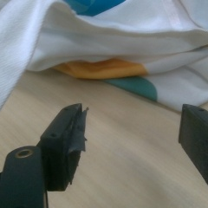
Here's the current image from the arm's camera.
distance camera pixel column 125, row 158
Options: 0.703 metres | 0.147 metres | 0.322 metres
0.147 metres

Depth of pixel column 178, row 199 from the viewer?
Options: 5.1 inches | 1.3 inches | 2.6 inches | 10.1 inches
5.1 inches

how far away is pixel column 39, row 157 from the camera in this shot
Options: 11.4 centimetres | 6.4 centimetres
6.4 centimetres

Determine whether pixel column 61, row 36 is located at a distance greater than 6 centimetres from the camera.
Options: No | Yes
Yes

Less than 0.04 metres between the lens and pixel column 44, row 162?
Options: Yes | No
No

